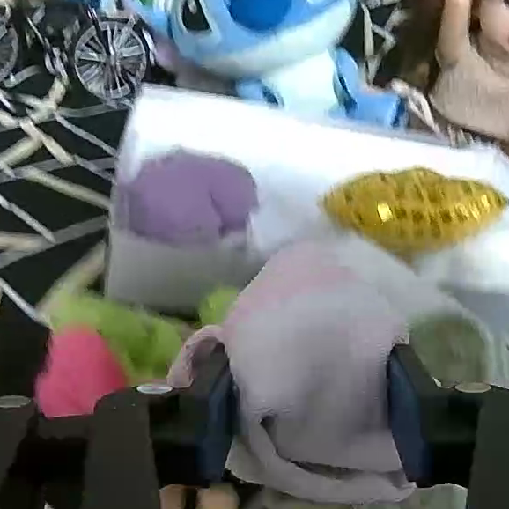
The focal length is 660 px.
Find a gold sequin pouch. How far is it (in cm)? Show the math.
Position in the image: (414, 207)
Opposite edges: (327, 192), (482, 231)
Apparent size = sqrt((482 - 327)**2 + (231 - 192)**2) = 160 px
Actual size ~ 8.7 cm
Depth = focal length * actual size / apparent size = 660 * 8.7 / 160 = 35.9 cm
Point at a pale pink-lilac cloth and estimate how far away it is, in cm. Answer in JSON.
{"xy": [312, 341], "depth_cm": 13.5}
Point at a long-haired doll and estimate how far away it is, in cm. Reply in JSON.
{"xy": [507, 42], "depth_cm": 52.2}
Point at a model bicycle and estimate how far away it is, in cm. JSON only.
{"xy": [49, 42], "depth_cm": 50.1}
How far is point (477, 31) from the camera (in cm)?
54.5
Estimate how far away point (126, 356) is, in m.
0.214
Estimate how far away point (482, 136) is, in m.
0.565
